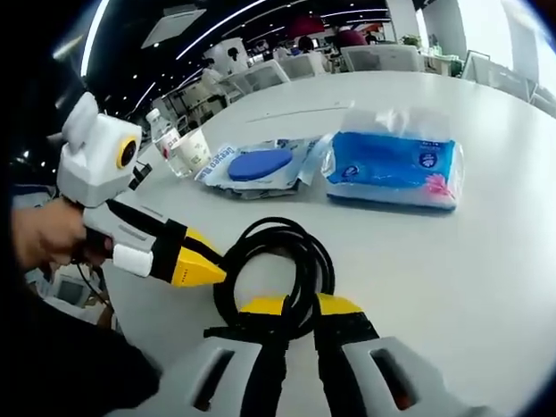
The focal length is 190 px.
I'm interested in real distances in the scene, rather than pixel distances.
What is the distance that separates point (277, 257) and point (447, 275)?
0.16 m

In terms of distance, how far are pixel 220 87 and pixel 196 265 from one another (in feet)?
12.50

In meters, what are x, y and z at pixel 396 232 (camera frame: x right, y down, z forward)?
(0.110, 0.023, 0.151)

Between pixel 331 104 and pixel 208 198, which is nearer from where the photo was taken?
pixel 208 198

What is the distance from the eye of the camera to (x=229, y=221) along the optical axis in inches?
9.74

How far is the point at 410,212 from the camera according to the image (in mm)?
157

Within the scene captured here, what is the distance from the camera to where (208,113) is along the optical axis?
383.8 cm

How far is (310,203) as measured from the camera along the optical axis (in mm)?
216

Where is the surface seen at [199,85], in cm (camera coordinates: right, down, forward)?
(-201.7, -300.5, 363.3)

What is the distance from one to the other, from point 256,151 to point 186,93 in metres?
5.28

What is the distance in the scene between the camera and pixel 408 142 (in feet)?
0.49

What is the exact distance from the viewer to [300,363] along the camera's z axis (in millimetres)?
109

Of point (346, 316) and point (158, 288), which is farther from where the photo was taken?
point (158, 288)

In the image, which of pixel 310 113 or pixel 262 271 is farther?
pixel 310 113

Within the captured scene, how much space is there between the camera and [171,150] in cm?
32.5

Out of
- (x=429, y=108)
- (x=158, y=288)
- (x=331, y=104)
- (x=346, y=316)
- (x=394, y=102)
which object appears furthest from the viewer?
(x=331, y=104)

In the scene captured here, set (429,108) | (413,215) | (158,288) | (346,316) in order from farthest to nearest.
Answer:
(429,108)
(158,288)
(413,215)
(346,316)

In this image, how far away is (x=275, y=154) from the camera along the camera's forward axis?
29.6 cm

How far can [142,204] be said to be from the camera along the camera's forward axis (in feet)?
1.49

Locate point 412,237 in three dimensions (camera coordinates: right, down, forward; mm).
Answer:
(123, 27, 140)

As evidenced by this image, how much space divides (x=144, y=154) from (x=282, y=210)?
7.084 feet

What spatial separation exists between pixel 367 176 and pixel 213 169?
274mm

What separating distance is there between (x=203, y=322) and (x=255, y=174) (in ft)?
0.69
